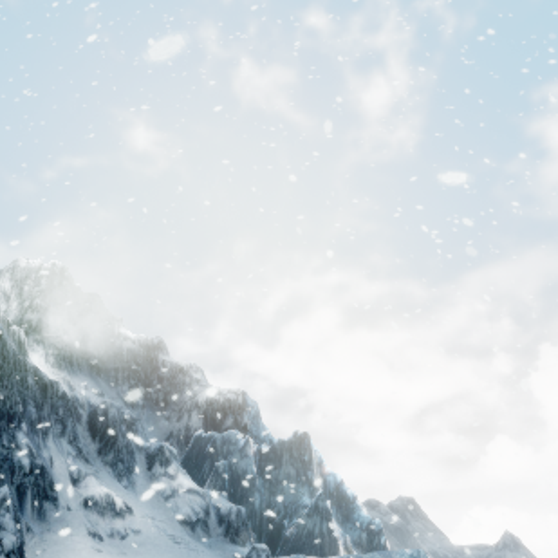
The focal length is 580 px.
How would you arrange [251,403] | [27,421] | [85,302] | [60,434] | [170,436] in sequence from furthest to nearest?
[85,302], [251,403], [170,436], [60,434], [27,421]

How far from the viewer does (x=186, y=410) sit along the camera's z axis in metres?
37.3

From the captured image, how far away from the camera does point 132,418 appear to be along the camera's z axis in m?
33.4

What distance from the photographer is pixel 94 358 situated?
39.6 m

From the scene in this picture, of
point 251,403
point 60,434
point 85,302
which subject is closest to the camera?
point 60,434

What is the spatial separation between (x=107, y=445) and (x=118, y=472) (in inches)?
61.9

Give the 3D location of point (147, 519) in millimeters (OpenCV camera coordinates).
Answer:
(-5431, 10202, 24060)

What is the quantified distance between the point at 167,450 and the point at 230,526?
6.15 meters

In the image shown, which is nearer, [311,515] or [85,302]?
[311,515]

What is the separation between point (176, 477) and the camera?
28948mm

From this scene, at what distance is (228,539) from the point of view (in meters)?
25.2

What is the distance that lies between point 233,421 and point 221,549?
12.2 meters

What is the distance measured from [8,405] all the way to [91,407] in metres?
8.92

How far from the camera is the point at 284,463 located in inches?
1296

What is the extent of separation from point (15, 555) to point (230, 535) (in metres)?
12.9

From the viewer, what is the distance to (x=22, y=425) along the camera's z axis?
77.6 ft

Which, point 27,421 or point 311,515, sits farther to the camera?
point 311,515

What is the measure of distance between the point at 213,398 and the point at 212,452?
19.1 ft

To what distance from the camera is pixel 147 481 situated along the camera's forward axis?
28.3m

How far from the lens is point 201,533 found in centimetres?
2495

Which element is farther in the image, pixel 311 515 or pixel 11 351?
pixel 311 515

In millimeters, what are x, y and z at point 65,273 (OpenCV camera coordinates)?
(-15265, -77, 43267)

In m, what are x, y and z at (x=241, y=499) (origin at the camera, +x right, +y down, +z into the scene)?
(-1.88, 11.63, 29.58)
